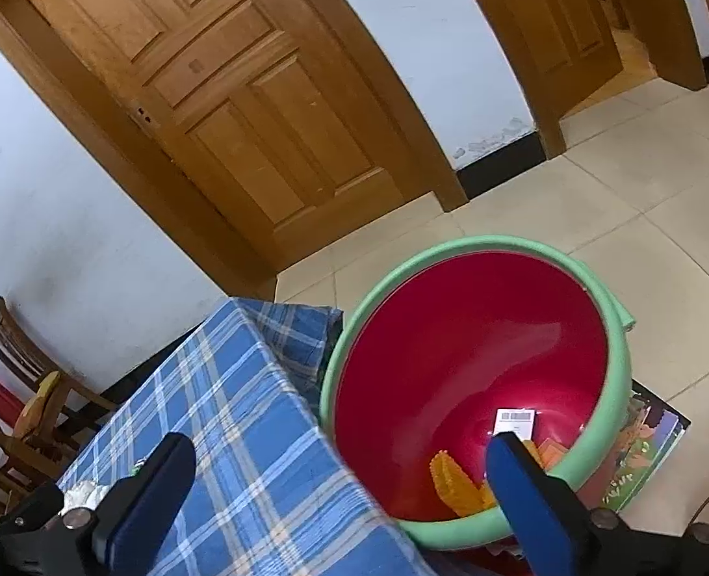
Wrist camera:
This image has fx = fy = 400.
Give me the range from the camera to pixel (505, 210). Answer in metres.
=> ~1.23 meters
Can you tell me whether pixel (394, 383) or pixel (172, 121) is closer to the camera?
=> pixel (394, 383)
Distance of pixel (505, 210) relative to pixel (179, 114) in metres?
=> ~1.23 meters
